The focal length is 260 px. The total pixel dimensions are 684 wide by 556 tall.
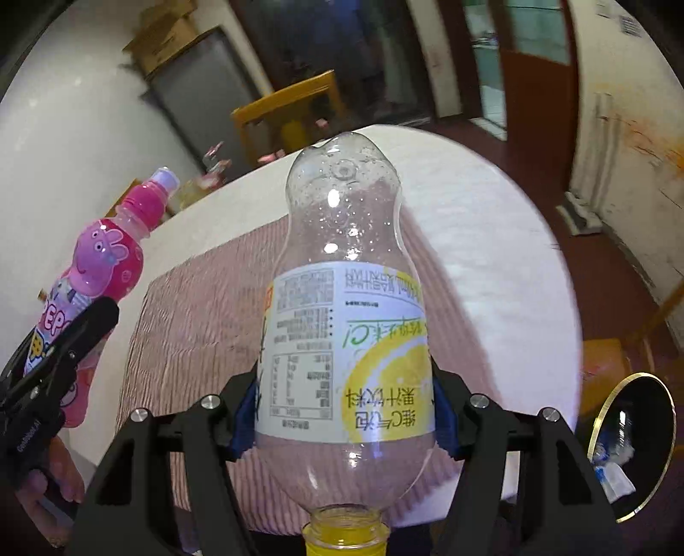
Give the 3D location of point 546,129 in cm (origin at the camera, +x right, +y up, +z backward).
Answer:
(133.8, 101.2, -112.3)

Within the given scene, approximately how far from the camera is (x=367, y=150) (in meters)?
0.11

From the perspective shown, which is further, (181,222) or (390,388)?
(181,222)

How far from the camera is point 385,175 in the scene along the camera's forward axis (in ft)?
0.37

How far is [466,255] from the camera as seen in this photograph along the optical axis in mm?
298

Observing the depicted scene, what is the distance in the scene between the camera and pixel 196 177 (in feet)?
5.30

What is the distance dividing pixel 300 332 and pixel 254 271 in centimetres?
35.9

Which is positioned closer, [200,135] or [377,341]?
[377,341]

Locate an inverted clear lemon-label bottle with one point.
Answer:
(346, 324)

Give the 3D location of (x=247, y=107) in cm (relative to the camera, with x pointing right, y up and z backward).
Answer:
(-35.6, 62.8, -74.1)

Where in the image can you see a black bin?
(641,432)

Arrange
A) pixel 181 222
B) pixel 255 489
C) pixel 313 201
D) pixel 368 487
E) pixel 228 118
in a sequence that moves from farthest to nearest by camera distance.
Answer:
pixel 228 118 → pixel 181 222 → pixel 255 489 → pixel 313 201 → pixel 368 487

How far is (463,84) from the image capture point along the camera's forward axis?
6.238 ft

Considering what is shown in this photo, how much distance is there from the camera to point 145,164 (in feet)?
3.53

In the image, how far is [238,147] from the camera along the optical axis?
1.58 meters

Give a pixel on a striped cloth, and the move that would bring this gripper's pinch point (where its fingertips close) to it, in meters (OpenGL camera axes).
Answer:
[200, 316], offset (-0.240, -0.021, -0.252)

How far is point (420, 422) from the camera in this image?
0.07 metres

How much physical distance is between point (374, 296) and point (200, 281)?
1.524ft

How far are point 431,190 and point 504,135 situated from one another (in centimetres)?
226.9

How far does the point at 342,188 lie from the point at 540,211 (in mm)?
1655
